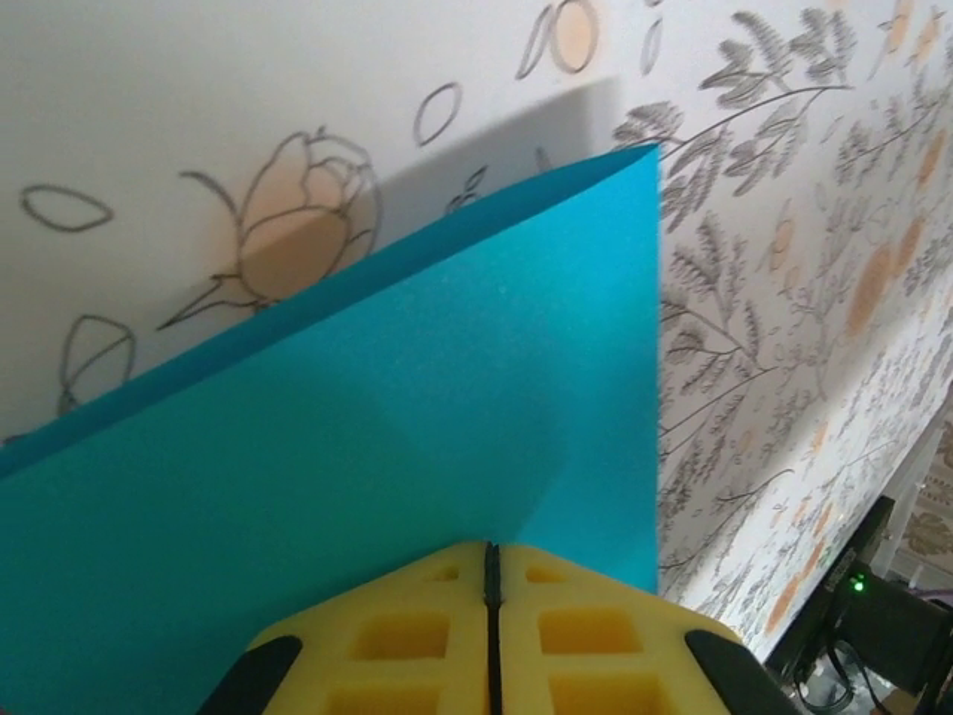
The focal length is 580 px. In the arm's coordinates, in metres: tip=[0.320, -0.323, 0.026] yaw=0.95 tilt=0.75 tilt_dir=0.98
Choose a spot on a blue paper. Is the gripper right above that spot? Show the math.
Blue paper: pixel (454, 391)
Spot straight below the gripper: (455, 541)
Offset right in the picture ≈ -0.004 m
Offset up in the picture ≈ 0.034 m
Picture right, in the arm's axes = (cos(yaw), sin(yaw)) = (cos(0.95), sin(0.95)) = (0.582, 0.813)
Picture up, in the arm's axes = (-sin(yaw), cos(yaw)) = (-0.813, 0.582)
Move = offset right · picture right + offset up · picture up = -0.004 · (0.582, 0.813) + 0.034 · (-0.813, 0.582) = (-0.030, 0.017) m
Goal = tip + move = (0.320, -0.323) + (-0.030, 0.017) = (0.290, -0.306) m
Distance to move = √((-0.030)² + 0.017²) = 0.034 m
Lined up (within 0.02 m)? 0.034 ≥ 0.02, so no
